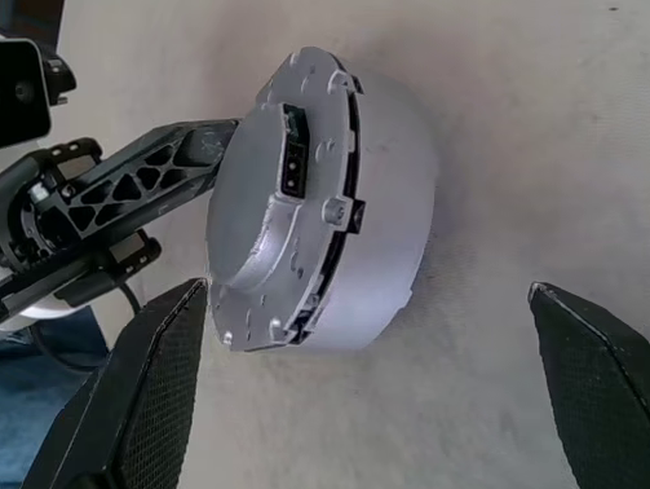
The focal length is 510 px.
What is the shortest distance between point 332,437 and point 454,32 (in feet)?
0.43

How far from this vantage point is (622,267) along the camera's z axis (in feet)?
0.35

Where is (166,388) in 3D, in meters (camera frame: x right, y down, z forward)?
(-0.024, 0.021, 0.075)

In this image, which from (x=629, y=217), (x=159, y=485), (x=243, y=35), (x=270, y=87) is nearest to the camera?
(x=159, y=485)

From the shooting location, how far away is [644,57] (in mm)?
106

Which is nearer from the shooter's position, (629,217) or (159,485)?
(159,485)

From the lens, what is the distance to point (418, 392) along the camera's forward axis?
0.14 metres

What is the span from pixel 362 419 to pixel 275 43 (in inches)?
5.96

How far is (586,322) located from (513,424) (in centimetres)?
4.7

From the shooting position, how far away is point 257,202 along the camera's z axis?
125 millimetres

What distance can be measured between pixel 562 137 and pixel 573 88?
11 mm

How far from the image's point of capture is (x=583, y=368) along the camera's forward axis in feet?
0.28

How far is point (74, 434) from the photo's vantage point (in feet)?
0.21

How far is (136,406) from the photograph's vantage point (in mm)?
66

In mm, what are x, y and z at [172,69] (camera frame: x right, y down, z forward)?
(-90, -103, 292)

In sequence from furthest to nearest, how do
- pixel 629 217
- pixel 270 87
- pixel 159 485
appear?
pixel 270 87, pixel 629 217, pixel 159 485

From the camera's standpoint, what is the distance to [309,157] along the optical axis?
0.393ft

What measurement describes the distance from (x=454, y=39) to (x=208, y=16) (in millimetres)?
166

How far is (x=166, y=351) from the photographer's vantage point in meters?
0.08

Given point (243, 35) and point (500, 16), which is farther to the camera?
point (243, 35)

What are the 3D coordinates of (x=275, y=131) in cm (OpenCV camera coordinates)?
(-1.2, -2.7, 12.2)

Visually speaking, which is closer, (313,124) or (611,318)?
(611,318)

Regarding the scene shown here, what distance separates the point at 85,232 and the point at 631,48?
166 mm
